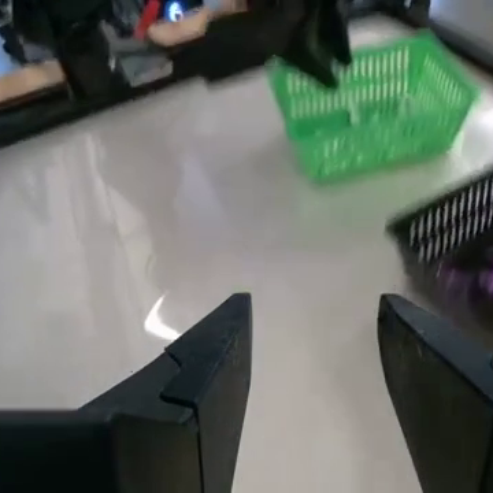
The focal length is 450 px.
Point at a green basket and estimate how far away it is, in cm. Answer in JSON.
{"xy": [370, 125], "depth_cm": 33.6}
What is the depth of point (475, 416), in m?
0.066
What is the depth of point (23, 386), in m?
0.289
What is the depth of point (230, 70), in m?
0.280
